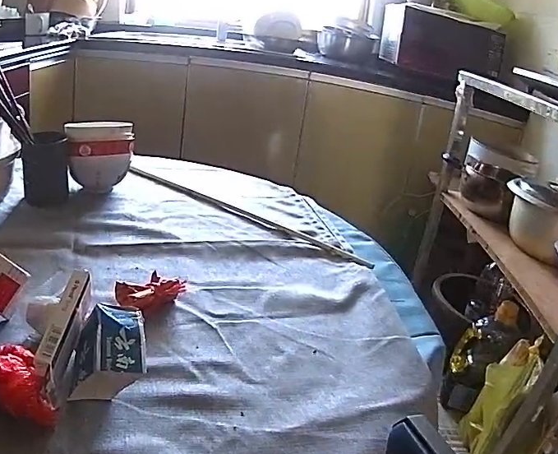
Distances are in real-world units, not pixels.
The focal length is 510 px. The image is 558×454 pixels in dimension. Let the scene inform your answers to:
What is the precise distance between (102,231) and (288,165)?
47.82 inches

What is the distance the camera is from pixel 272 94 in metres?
1.759

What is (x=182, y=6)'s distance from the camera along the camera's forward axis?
2.217m

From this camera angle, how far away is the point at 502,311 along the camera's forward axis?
975 mm

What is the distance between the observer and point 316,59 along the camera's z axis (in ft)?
5.994

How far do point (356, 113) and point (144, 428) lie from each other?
5.084 feet

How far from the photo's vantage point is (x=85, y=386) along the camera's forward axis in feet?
1.249

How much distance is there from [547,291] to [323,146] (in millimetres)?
1130

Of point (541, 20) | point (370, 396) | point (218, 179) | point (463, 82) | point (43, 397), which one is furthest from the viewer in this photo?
point (541, 20)

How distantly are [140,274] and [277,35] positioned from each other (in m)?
1.463

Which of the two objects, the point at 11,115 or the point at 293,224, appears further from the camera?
the point at 293,224

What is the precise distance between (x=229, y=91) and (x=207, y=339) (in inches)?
54.67

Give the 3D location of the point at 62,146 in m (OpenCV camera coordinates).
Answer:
(-0.329, -0.129, 0.723)

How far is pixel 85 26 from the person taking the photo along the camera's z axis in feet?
6.309

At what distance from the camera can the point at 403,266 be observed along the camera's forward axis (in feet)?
5.965

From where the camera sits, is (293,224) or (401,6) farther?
(401,6)

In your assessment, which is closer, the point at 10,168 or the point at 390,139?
the point at 10,168

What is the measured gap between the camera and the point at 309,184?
1858 mm

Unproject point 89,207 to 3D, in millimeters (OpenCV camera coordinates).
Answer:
(-294, -33, 748)

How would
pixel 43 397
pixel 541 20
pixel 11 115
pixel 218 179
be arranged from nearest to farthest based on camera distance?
pixel 43 397 → pixel 11 115 → pixel 218 179 → pixel 541 20

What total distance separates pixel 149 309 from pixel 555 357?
0.586 m

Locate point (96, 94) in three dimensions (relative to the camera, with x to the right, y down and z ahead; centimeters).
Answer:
(-66.0, -50.3, 175.1)

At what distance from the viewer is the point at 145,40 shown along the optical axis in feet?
5.681
